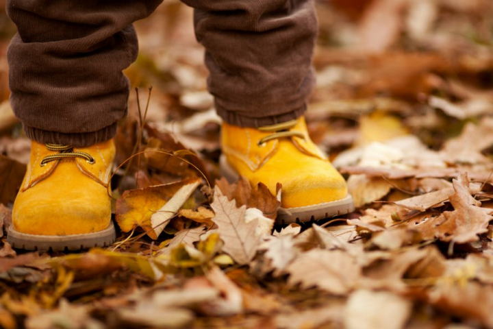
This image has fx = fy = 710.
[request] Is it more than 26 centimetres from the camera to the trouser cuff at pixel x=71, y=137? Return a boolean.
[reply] True
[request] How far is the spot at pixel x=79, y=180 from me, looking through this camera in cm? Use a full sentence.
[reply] The distance from the camera to the spot at pixel x=79, y=180 comes out to 48.0 centimetres.
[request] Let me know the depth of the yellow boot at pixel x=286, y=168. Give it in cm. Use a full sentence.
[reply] The yellow boot at pixel x=286, y=168 sits 51.3 centimetres from the camera.
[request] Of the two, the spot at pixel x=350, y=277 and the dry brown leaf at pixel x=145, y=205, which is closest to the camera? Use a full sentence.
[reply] Between the spot at pixel x=350, y=277 and the dry brown leaf at pixel x=145, y=205, the one more in the foreground is the spot at pixel x=350, y=277.
